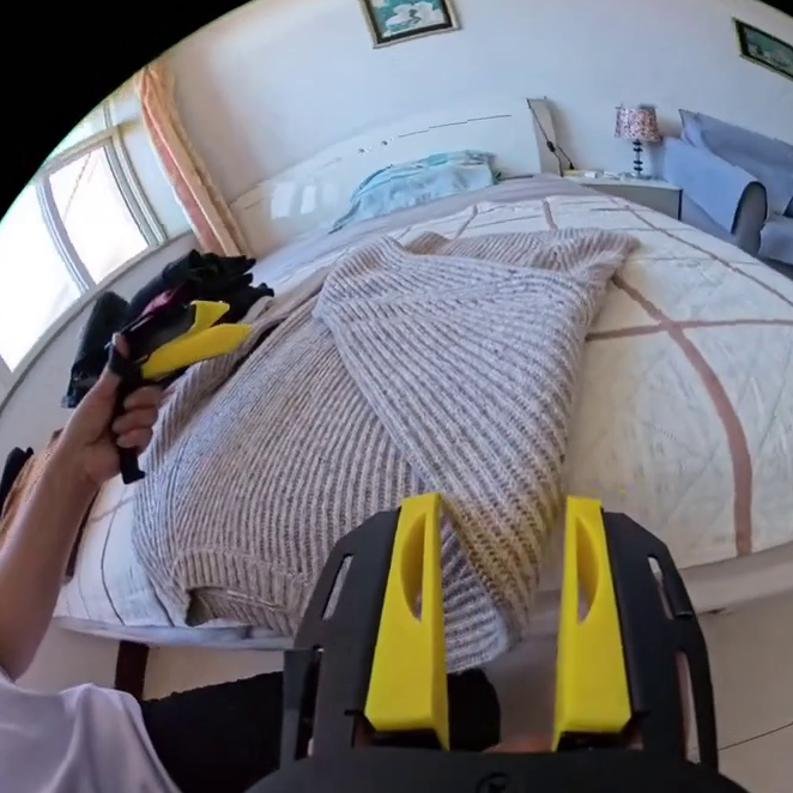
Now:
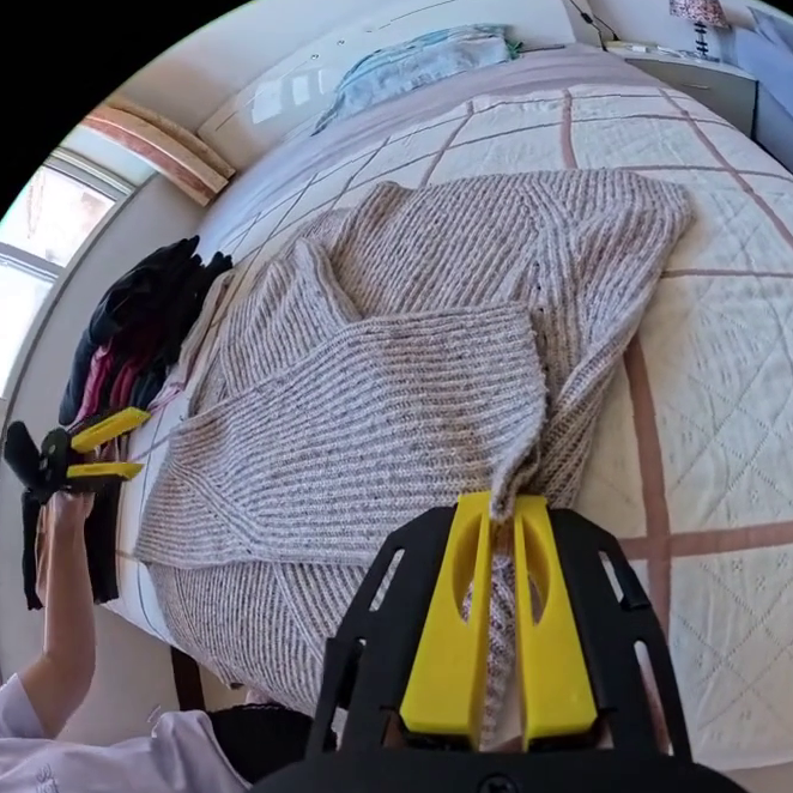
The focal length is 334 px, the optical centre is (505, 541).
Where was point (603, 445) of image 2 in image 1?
[615, 302]
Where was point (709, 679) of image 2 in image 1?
[749, 384]
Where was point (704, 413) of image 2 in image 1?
[670, 292]
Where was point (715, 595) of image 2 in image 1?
[719, 343]
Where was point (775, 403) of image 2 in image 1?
[709, 290]
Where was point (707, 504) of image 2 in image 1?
[689, 314]
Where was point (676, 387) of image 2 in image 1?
[649, 287]
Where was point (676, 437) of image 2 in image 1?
[657, 298]
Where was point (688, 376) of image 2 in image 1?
[654, 284]
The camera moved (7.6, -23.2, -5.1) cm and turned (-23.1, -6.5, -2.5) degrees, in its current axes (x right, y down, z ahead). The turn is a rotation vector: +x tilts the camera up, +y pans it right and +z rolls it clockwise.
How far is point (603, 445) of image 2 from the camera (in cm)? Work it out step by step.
Match in image 1: (615, 302)
Lens distortion: too large to triangulate
Depth: about 18.3 cm
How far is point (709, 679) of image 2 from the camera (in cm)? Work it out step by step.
Match in image 1: (749, 384)
Lens distortion: too large to triangulate
Depth: about 15.5 cm
